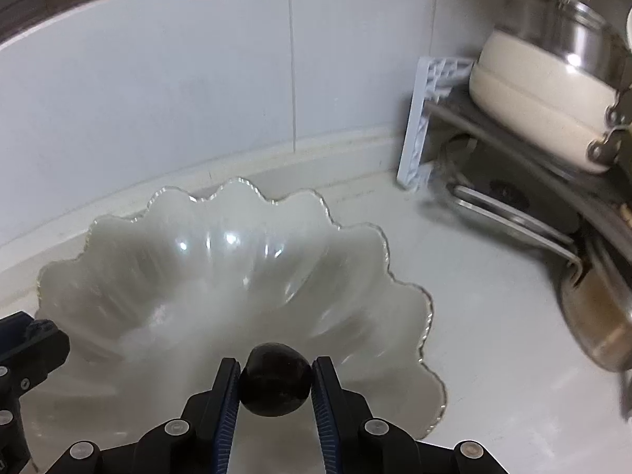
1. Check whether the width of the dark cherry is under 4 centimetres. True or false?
True.
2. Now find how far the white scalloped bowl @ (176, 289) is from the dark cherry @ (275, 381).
~17.7 centimetres.
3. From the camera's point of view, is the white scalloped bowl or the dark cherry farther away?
The white scalloped bowl.
